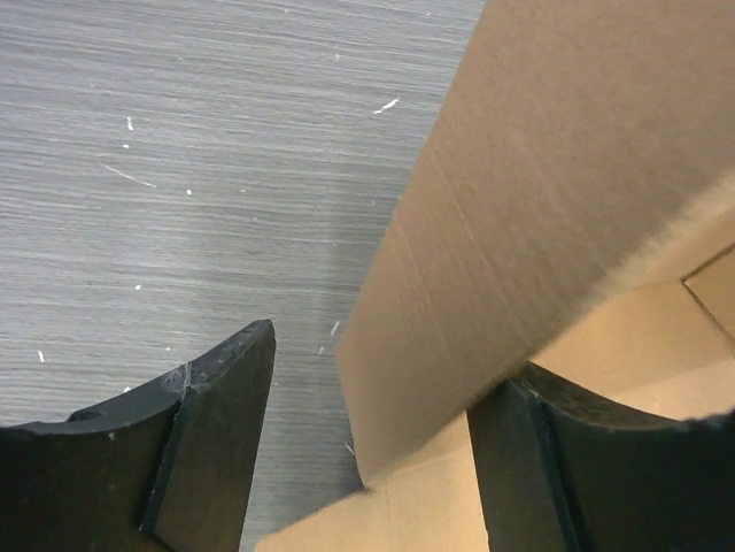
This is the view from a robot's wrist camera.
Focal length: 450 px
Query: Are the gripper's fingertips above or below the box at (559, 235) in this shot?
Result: below
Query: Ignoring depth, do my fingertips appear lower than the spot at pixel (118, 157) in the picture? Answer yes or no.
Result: yes
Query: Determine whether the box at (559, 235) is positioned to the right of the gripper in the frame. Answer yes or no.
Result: yes
